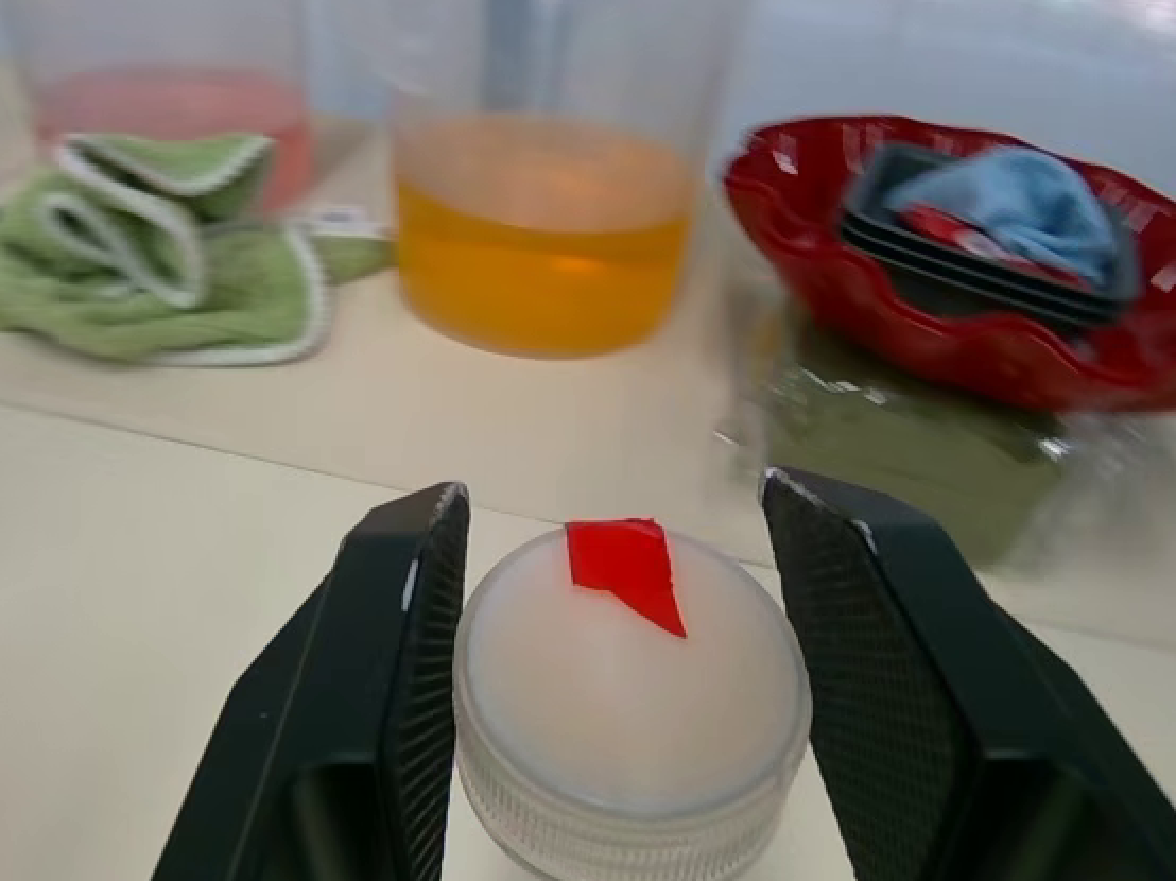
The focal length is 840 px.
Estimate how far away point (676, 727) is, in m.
0.074
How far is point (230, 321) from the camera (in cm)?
39.1
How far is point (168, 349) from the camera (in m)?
0.385
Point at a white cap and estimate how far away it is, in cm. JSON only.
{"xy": [631, 707], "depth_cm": 7.5}
